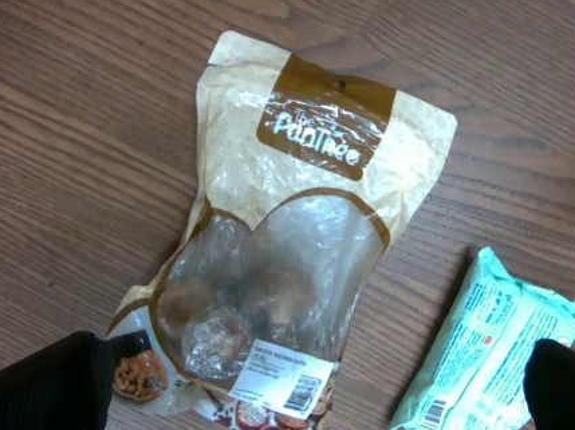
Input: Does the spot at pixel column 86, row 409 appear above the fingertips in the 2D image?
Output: no
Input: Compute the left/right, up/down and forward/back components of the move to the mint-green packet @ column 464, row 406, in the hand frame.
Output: 9.1 cm to the right, then 15.3 cm down, then 11.1 cm forward
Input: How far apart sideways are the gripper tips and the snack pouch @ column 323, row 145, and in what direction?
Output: 0.5 cm to the right
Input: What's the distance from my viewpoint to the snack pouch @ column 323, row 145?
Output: about 25.2 cm
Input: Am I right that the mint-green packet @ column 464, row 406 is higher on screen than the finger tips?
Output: no
